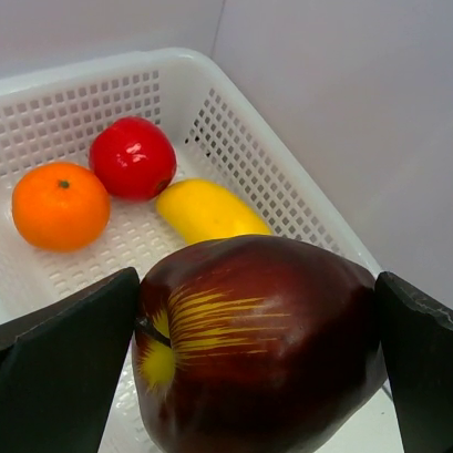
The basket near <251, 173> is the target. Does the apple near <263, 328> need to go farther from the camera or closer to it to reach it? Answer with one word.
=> farther
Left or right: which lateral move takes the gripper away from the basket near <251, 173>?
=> right
